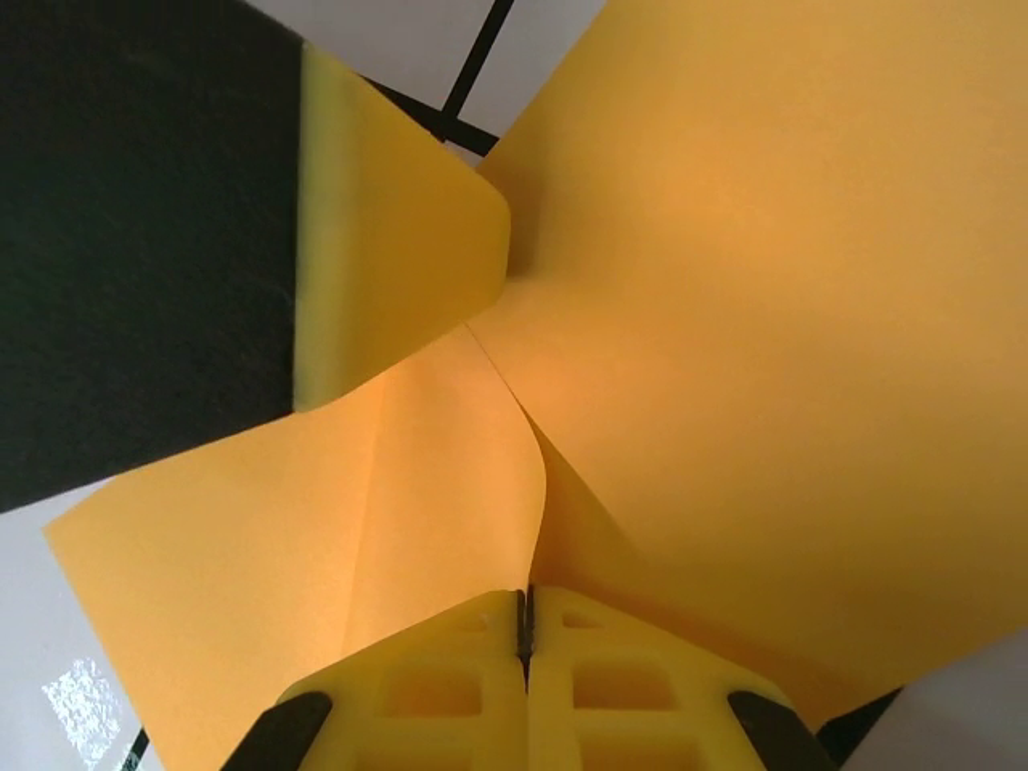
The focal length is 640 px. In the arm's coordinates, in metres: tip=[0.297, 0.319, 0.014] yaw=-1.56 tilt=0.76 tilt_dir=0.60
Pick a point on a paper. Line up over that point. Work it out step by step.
Paper: pixel (755, 322)
Spot straight below the gripper: (536, 622)
Offset right in the picture ≈ 0.034 m
Offset up in the picture ≈ 0.041 m
Picture right, in the arm's axes = (cos(yaw), sin(yaw)) = (cos(-1.56), sin(-1.56)) = (0.011, -1.000)
Picture up, in the arm's axes = (-sin(yaw), cos(yaw)) = (1.000, 0.011)
Move = offset right · picture right + offset up · picture up = 0.034 · (0.011, -1.000) + 0.041 · (1.000, 0.011) = (0.041, -0.034) m
Goal = tip + move = (0.297, 0.319) + (0.041, -0.034) = (0.338, 0.285) m
Length of the move = √(0.041² + (-0.034)²) = 0.053 m
Lined up to begin with (within 0.02 m)? 0.053 ≥ 0.02, so no
